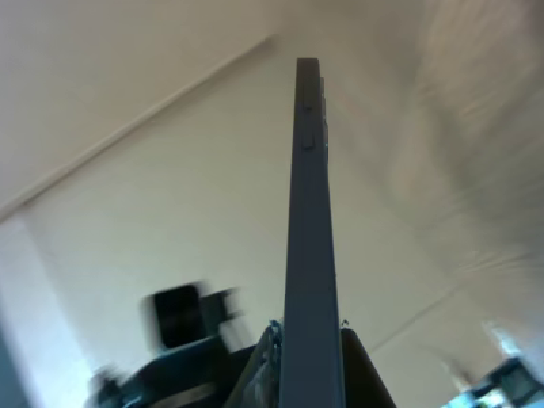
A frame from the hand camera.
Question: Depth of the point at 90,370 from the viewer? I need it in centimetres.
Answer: 86.2 centimetres

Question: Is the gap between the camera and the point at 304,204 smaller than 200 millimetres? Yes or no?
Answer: Yes

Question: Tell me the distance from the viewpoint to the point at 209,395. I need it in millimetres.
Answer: 294 millimetres

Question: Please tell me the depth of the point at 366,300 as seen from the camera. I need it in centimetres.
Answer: 82.3 centimetres

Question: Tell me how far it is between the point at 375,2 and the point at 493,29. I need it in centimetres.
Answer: 13.2 centimetres

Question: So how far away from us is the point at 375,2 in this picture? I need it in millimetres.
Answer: 321 millimetres

